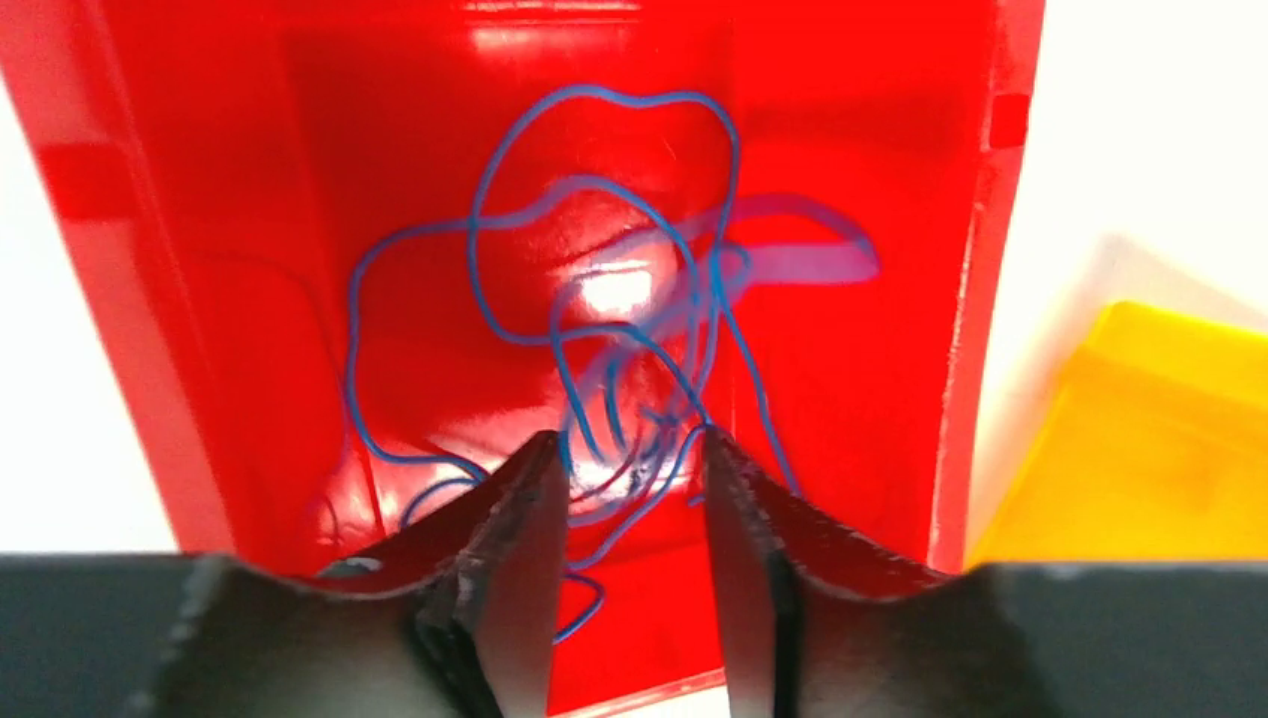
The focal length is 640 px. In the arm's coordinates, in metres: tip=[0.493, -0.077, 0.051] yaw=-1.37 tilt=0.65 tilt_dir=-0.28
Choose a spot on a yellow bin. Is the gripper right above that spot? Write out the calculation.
Yellow bin: pixel (1143, 479)
Going straight down, the gripper lands at: (599, 412)
Offset right in the image ≈ 0.155 m
Offset up in the image ≈ -0.024 m
Image right, in the arm's axes = (cos(yaw), sin(yaw)) = (cos(-1.37), sin(-1.37)) = (0.199, -0.980)
Image up, in the arm's axes = (-sin(yaw), cos(yaw)) = (0.980, 0.199)
Move = offset right * image right + offset up * image up = 0.155 * (0.199, -0.980) + (-0.024) * (0.980, 0.199) = (0.007, -0.157) m
Goal = tip + move = (0.493, -0.077) + (0.007, -0.157) = (0.500, -0.234) m
Length of the move = sqrt(0.007^2 + (-0.157)^2) = 0.157 m
Lined up (within 0.02 m)? 0.157 >= 0.02, so no
